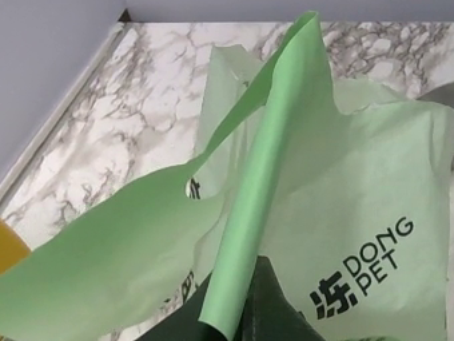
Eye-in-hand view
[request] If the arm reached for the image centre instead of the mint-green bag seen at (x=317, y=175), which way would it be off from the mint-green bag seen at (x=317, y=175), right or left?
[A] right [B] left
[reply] B
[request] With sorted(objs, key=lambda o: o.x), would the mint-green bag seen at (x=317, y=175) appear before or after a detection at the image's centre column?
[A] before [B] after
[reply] B
